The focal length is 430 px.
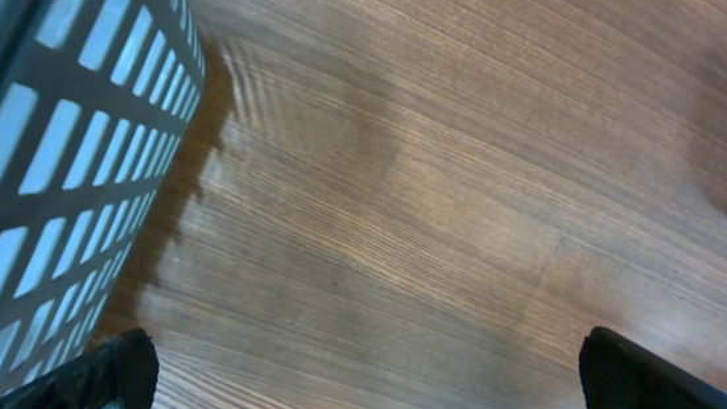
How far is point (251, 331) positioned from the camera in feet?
1.097

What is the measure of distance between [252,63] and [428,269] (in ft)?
0.697

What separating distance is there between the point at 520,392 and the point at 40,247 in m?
0.367

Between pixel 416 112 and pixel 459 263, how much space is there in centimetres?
12.9

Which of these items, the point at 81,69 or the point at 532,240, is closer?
the point at 81,69

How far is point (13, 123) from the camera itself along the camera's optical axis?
0.292 feet

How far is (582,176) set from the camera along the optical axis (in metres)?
0.367

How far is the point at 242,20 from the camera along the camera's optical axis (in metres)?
0.322

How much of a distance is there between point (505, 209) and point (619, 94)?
0.145 meters

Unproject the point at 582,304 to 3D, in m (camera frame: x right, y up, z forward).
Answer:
(0.193, -0.088, 0.373)

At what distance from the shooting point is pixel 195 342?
1.079 feet

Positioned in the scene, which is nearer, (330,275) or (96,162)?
(96,162)

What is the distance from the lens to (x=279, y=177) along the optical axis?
331 mm

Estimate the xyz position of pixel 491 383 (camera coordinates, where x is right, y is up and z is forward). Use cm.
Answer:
(11.0, -15.3, 36.5)

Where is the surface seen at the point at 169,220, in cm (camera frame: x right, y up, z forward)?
(-14.5, -1.2, 32.2)

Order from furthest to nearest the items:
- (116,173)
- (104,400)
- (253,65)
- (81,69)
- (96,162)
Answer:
(253,65), (116,173), (96,162), (81,69), (104,400)

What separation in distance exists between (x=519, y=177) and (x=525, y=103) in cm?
6.2

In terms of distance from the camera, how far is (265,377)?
33.8 centimetres

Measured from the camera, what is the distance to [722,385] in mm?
399

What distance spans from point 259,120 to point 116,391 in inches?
10.44

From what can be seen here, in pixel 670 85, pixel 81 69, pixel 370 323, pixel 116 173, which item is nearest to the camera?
pixel 81 69

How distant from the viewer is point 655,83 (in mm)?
373

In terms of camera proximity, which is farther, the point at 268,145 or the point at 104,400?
the point at 268,145
